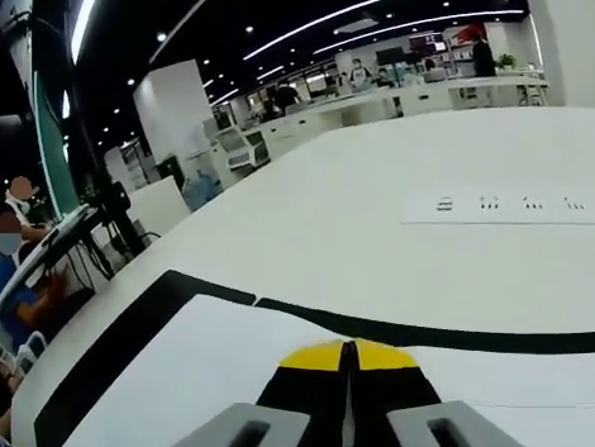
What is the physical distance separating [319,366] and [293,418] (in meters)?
0.027

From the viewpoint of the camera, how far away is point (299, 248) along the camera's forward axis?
243mm

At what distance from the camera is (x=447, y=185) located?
0.802 ft

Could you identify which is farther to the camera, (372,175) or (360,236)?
(372,175)

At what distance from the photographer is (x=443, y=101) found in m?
1.613

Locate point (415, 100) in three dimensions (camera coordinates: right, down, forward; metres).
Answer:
(0.871, -0.957, 1.748)

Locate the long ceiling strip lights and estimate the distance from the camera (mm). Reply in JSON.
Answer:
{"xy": [358, 6], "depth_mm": 3631}

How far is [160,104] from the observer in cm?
379.7

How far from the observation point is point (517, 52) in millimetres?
3370

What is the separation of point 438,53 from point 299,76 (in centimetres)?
288.2

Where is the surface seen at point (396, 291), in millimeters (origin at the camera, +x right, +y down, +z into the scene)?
(60, 42, 151)

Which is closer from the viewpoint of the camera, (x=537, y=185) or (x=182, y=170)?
(x=537, y=185)

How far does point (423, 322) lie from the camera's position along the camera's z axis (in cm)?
12.3

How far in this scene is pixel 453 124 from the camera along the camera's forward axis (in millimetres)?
471

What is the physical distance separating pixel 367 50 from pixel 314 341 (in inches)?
240.96

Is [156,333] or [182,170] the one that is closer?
[156,333]

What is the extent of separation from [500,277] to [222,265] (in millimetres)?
249

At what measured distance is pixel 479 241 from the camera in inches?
6.15
